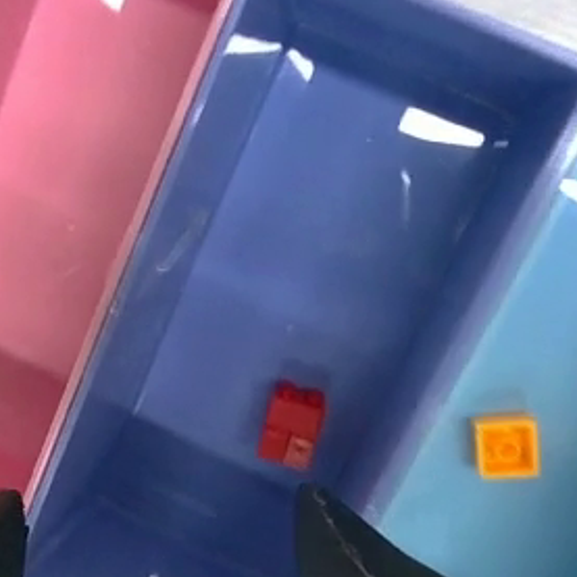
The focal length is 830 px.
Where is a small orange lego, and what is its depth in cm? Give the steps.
Location: (505, 438)
Opposite edges: (475, 446), (538, 446)
Size in the image = 538 - 475 = 63 px
Real size ≈ 1.7 cm
Distance = focal length × real size / size in the image = 830 × 1.7 / 63 = 22.4 cm
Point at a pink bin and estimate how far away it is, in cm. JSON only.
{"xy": [51, 26], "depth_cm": 24.2}
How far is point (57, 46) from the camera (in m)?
0.24
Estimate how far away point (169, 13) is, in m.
0.23
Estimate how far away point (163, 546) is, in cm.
26.2
